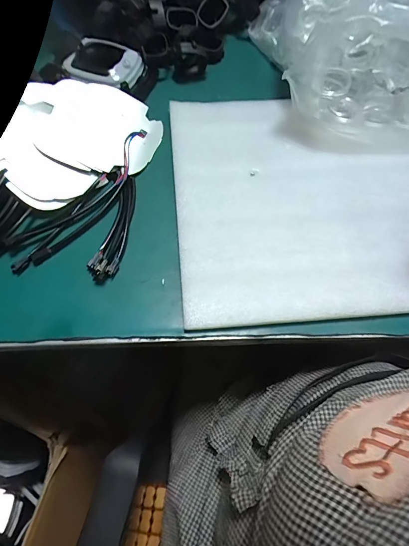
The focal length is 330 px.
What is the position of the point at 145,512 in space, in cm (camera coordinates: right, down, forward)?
(-9.6, 38.8, 53.1)

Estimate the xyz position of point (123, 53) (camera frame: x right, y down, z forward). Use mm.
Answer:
(-112, -304, 455)

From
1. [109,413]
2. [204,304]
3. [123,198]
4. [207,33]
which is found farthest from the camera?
[109,413]

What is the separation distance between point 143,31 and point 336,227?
0.382 meters

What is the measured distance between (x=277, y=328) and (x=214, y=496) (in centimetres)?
20.3

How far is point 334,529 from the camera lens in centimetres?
17.0

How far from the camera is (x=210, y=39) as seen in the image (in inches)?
19.20

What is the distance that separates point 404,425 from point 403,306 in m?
0.159

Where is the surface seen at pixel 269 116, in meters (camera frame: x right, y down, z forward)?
(0.086, -0.209, 0.437)

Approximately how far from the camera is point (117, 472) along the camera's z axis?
418 mm

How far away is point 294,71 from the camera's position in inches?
16.44

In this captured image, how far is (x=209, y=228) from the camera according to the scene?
36.6 centimetres

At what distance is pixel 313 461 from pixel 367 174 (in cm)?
33.4

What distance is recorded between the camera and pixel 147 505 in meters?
0.535

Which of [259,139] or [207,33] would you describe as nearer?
[259,139]

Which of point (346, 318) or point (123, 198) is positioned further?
point (123, 198)

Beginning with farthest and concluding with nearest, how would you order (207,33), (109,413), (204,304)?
1. (109,413)
2. (207,33)
3. (204,304)

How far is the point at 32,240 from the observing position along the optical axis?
36.7cm

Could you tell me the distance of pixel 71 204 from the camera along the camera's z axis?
382 millimetres

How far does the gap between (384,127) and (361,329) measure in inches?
10.86

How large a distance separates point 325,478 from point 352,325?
0.561 feet

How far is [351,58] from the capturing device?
1.382 feet
